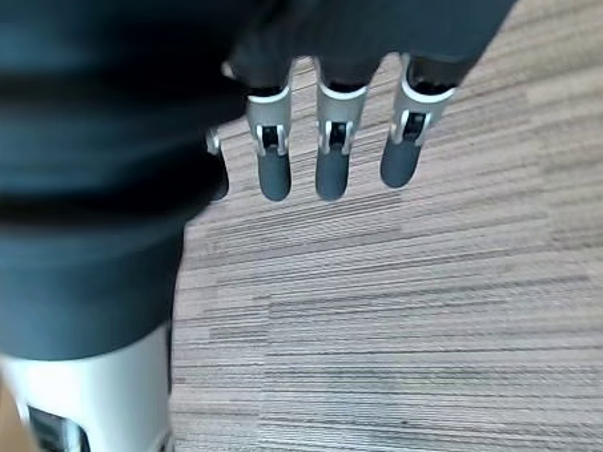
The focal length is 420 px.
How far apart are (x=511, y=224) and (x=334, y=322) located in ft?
0.926

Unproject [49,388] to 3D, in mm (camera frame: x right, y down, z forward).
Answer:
(-38, 25, 58)

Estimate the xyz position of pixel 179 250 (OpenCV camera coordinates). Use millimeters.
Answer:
(-20, 4, 66)

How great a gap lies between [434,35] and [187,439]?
28.98 inches

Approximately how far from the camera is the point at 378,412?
0.581m

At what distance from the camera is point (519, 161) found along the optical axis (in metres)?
0.658

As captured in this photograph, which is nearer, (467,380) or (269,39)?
(269,39)

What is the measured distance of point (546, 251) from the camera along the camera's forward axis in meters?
0.595

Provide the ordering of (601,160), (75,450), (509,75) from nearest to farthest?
(75,450), (601,160), (509,75)

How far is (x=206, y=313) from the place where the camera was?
754mm

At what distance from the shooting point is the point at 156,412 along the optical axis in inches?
2.85

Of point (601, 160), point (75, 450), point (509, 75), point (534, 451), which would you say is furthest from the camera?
point (509, 75)

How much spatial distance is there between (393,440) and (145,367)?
580 mm

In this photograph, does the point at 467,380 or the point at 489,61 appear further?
the point at 489,61

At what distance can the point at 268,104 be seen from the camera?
0.461ft

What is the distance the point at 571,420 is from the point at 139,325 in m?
0.599

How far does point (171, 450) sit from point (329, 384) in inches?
22.80

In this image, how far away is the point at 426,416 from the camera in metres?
0.558

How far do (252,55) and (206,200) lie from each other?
0.080 ft

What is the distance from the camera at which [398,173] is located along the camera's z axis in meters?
0.185

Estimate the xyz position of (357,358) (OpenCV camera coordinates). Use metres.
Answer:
(0.084, 0.199, 0.624)

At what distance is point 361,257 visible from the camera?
689mm

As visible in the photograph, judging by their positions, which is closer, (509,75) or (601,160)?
(601,160)
